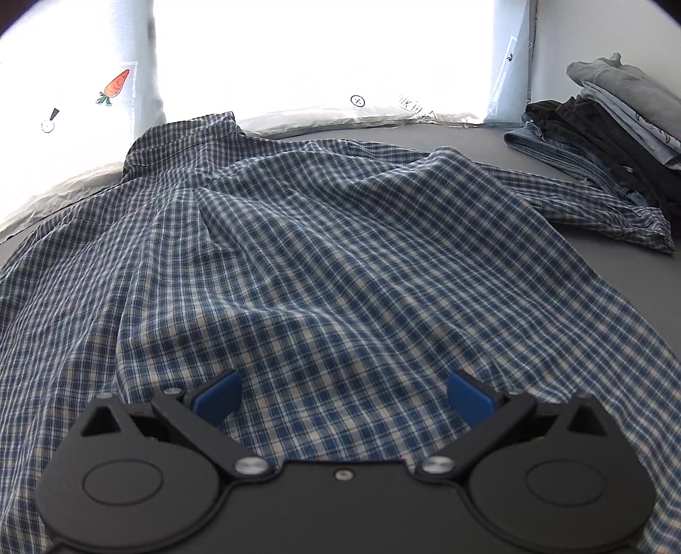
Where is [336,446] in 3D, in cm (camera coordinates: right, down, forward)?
(-0.5, 6.5, 12.8)

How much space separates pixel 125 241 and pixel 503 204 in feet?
1.058

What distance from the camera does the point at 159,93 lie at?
358 millimetres

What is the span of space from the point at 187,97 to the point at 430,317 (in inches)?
19.50

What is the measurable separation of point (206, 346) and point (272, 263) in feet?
0.248

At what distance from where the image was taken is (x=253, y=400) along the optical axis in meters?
0.142

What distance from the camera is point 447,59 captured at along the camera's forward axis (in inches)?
20.43

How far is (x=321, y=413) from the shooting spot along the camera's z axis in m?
0.141

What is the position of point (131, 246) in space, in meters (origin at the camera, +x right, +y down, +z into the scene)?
(-0.188, -0.043, 0.229)

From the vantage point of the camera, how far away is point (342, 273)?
7.67 inches

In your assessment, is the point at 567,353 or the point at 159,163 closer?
the point at 567,353

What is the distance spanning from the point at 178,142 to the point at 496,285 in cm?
44.6

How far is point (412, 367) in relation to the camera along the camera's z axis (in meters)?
0.158

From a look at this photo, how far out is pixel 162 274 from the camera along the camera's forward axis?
0.199 m

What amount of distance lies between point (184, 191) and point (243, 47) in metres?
0.296

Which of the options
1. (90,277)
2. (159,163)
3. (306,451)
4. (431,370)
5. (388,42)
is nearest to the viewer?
(306,451)

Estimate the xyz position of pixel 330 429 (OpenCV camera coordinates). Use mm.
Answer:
(-8, 60, 134)

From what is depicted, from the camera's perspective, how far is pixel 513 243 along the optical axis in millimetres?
210

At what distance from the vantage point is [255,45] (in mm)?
376

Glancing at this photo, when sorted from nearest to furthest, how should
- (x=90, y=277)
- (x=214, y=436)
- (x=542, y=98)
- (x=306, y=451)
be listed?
(x=214, y=436) < (x=306, y=451) < (x=90, y=277) < (x=542, y=98)

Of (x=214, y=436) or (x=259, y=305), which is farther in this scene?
(x=259, y=305)

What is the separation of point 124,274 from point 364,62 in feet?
1.776

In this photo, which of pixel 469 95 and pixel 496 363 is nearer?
pixel 496 363
